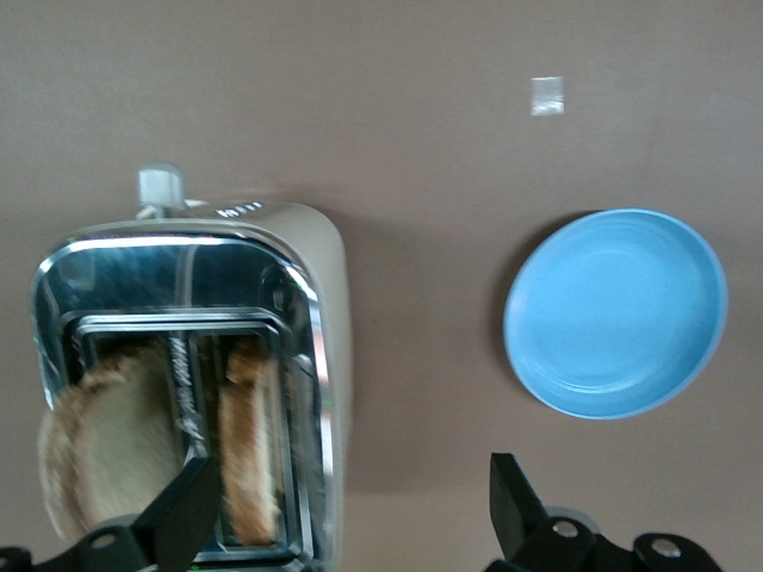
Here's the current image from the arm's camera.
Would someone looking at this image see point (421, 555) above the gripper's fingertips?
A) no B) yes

A

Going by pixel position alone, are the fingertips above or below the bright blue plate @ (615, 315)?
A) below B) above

A

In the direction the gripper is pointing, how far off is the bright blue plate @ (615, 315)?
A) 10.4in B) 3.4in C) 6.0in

A

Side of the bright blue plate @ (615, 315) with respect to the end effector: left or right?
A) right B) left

A

